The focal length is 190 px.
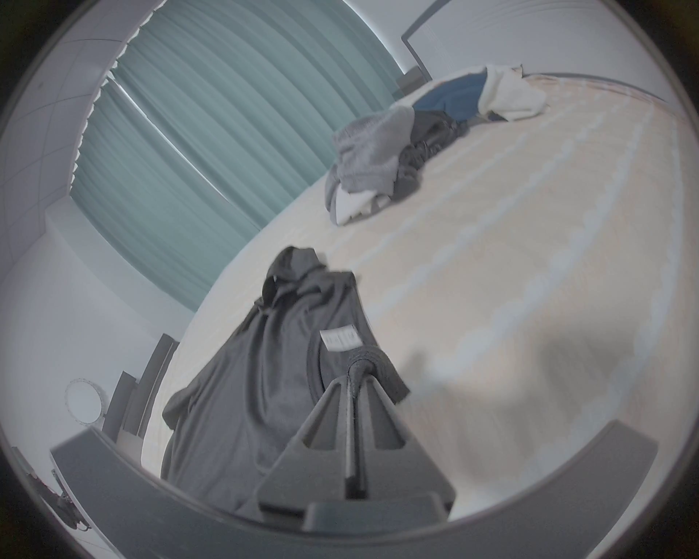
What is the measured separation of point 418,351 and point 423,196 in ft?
0.662

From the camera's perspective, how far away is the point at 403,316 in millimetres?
144

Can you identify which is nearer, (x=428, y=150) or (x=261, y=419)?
(x=261, y=419)

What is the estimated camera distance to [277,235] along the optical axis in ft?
2.195

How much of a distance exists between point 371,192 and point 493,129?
280 millimetres

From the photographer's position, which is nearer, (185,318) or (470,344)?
(470,344)

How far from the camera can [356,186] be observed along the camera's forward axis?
0.252m

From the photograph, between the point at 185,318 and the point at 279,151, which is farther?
the point at 185,318

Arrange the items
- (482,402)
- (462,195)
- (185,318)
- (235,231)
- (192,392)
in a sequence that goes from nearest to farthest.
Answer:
(482,402)
(462,195)
(192,392)
(235,231)
(185,318)

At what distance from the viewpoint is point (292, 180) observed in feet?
4.430

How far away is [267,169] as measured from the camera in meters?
1.265

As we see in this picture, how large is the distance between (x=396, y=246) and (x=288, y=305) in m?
0.157

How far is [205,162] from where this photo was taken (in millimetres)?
1128

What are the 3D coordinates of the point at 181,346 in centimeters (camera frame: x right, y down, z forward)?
(-87.4, 34.7, 74.9)

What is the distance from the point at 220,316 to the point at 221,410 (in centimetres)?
38.4

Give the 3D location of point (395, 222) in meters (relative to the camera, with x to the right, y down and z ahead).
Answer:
(0.060, -0.074, 0.233)

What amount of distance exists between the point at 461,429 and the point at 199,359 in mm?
589

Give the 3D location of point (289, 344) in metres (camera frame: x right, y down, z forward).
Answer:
(-0.067, 0.072, 0.201)

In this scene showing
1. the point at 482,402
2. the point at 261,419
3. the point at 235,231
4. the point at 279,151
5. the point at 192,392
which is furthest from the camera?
the point at 235,231

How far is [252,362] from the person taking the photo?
0.691ft

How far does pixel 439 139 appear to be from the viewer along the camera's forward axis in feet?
0.928

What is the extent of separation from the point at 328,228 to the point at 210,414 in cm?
38.5

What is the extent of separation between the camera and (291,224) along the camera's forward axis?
0.636 metres
